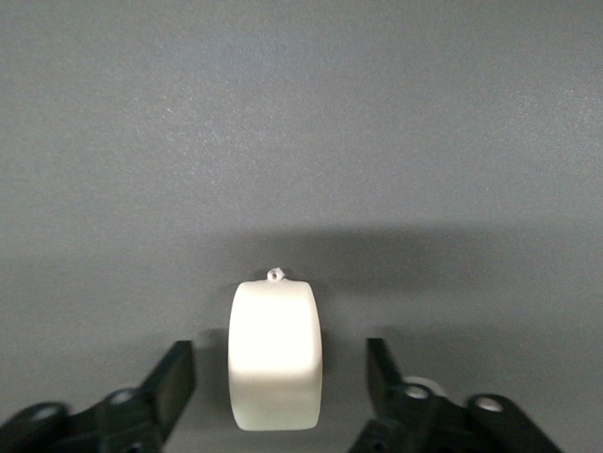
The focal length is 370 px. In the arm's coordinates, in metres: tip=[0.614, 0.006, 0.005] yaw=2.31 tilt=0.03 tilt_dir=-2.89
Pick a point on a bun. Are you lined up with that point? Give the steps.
Bun: pixel (275, 353)
Spot straight below the gripper: (281, 368)
Gap right in the image: about 0.000 m
Gap up in the image: about 0.019 m
Image right, in the arm's axes = (cos(yaw), sin(yaw)) = (cos(2.31), sin(2.31)) = (-0.674, 0.739)
Image up, in the arm's axes = (-sin(yaw), cos(yaw)) = (-0.739, -0.674)
Move = gap right * image right + gap up * image up = 0.000 * (-0.674, 0.739) + 0.019 * (-0.739, -0.674) = (-0.014, -0.013) m
Target = tip + move = (0.614, 0.006) + (-0.014, -0.013) = (0.600, -0.007) m
Distance to move = sqrt((-0.014)^2 + (-0.013)^2) = 0.019 m
Lined up (within 0.02 m)? 0.019 < 0.02, so yes
